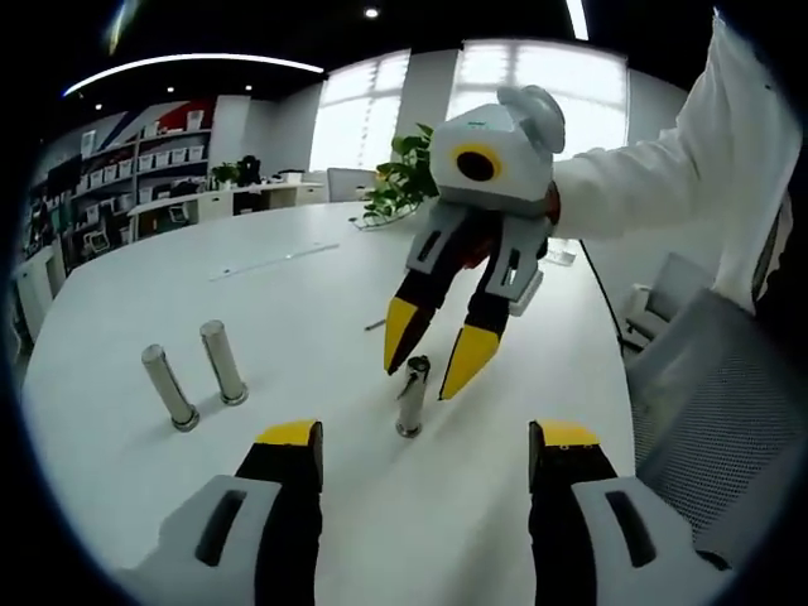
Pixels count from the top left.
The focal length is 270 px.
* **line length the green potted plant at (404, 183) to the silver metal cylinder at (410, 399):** 78 cm
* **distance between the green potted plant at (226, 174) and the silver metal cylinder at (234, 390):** 349 cm
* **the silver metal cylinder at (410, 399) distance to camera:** 16 cm
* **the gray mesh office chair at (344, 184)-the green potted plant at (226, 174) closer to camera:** the gray mesh office chair
